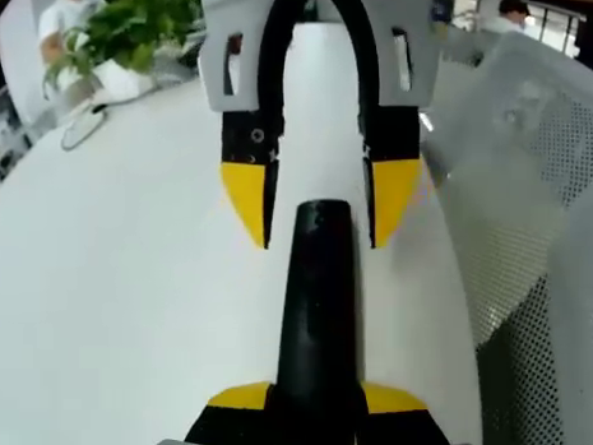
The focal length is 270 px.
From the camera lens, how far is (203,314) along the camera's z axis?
0.501 ft

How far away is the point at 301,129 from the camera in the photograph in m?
0.286

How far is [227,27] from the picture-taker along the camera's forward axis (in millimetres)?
88

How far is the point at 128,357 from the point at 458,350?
7.99 inches

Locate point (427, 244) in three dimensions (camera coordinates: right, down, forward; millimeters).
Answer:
(90, 14, 170)

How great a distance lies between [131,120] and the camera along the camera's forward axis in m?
0.413

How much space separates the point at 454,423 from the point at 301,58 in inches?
25.28

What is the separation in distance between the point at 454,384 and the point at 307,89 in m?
0.396

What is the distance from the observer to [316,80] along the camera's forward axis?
15.73 inches

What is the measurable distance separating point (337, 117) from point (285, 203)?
15.1cm

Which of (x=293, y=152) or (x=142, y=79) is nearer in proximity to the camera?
(x=293, y=152)

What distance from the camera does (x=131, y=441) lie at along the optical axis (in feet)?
0.319

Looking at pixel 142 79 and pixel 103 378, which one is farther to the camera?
pixel 142 79

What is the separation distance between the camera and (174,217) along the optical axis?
213 millimetres

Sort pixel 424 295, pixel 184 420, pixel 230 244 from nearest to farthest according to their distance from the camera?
pixel 184 420, pixel 424 295, pixel 230 244

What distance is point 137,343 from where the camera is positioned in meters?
0.141

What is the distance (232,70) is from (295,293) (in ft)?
0.382

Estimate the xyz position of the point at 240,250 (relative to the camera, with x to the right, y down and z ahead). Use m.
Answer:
(-0.039, 0.019, 0.183)

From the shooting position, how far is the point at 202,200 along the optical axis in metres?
0.223

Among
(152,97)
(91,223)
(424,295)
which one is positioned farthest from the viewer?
(152,97)

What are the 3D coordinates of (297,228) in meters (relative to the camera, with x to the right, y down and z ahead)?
(0.001, 0.004, 0.177)

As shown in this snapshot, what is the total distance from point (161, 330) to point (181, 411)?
53mm
